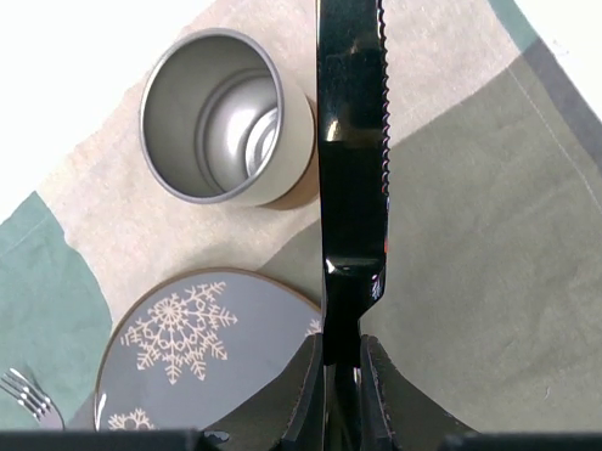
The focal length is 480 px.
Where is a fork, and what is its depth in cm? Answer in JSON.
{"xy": [31, 396], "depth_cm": 38.0}
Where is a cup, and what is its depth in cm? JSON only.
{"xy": [228, 127], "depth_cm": 27.3}
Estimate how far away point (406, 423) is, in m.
0.080
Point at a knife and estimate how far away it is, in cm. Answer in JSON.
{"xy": [352, 39], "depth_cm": 11.8}
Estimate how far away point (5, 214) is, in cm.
38.7
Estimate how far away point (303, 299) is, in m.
0.271
